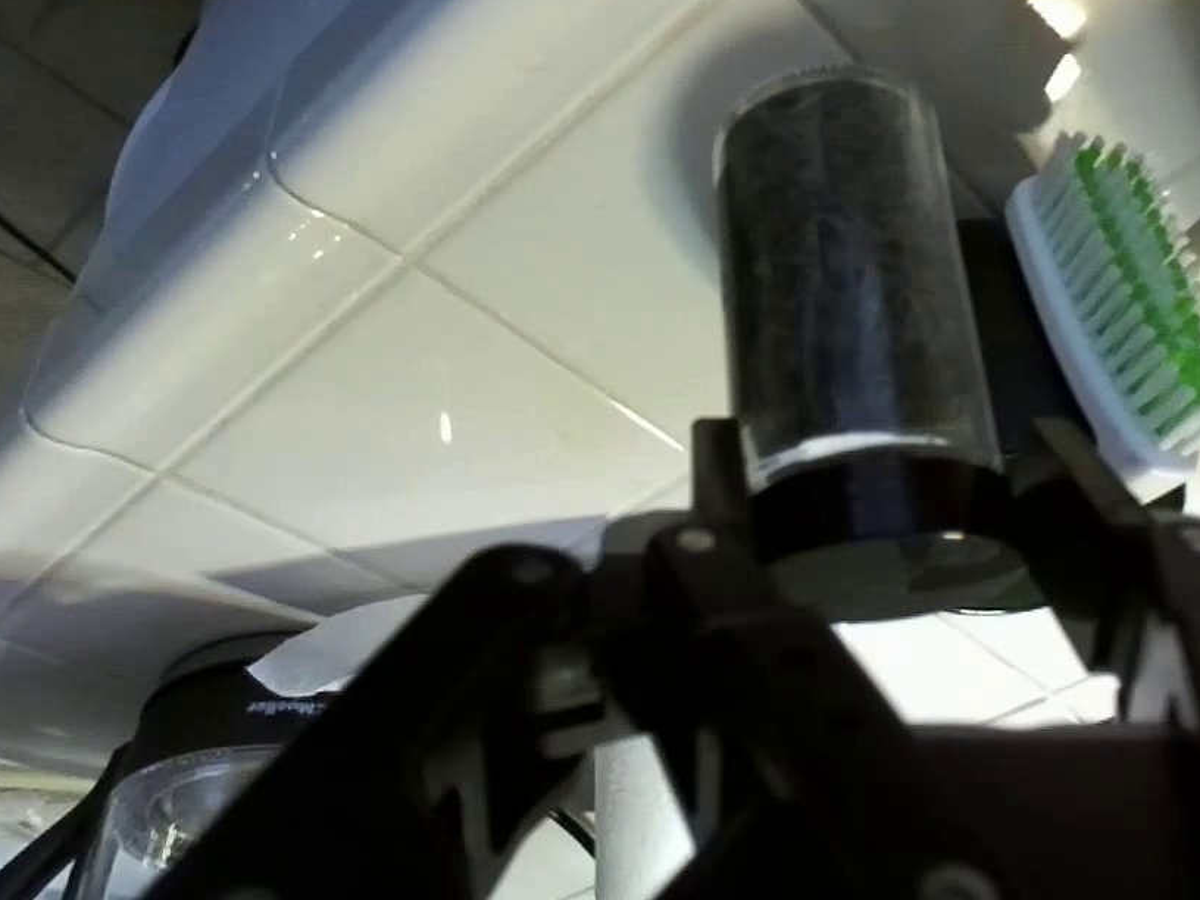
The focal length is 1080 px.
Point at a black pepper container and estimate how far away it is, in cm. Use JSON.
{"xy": [856, 361], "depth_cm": 16.9}
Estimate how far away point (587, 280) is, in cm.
37.4
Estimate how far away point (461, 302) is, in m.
0.377
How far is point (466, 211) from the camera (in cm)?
34.9
